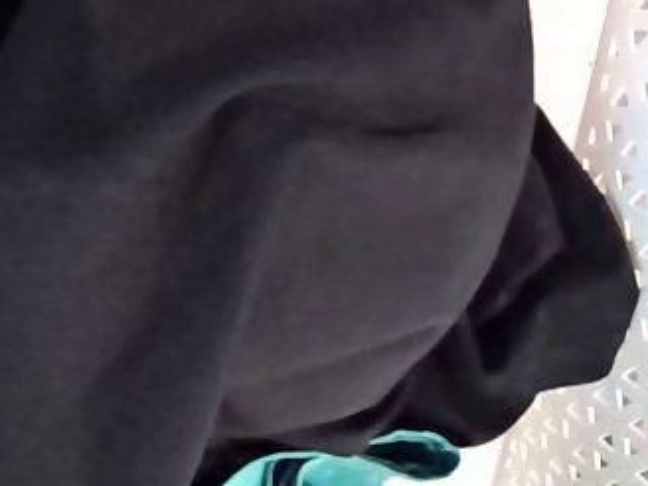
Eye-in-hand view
[request] Farther one, the spot at pixel <605, 334> or the spot at pixel <577, 481>?
[reply] the spot at pixel <577, 481>
[request] Can you tell how far the spot at pixel <613, 400> is from the camera (centimetres)?
[reply] 20.9 centimeters
[request] What is the depth value of the spot at pixel <609, 471> (centimetres)?
[reply] 21.0 centimeters
[request] Measure how far the spot at pixel <613, 400> and the spot at pixel <605, 334> are from each other. Measure in centimetres.
[reply] 3.4 centimeters
[request] What distance is there between the spot at pixel <577, 481> and the spot at pixel <609, 471> (centimetres)?
[reply] 1.7 centimeters
